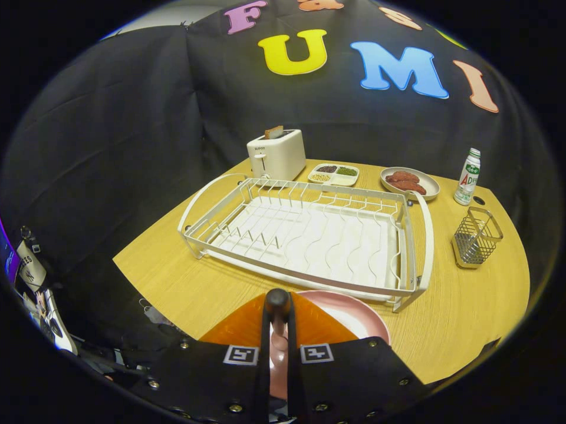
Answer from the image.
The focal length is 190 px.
Depth-wise, of pixel [302, 309] and pixel [276, 158], the nearer is pixel [302, 309].
Measured in 3D, the distance from pixel [247, 77] to the pink plate at [354, 315] is 101.3 cm.
The image puts the pink plate at [354, 315] at a depth of 21.7 cm.
The estimated distance from pixel [163, 247] to the white toaster at [277, 154] is 41.8 cm.
Straight-line distance, pixel [345, 113] to pixel [290, 153]: 33.1 cm.
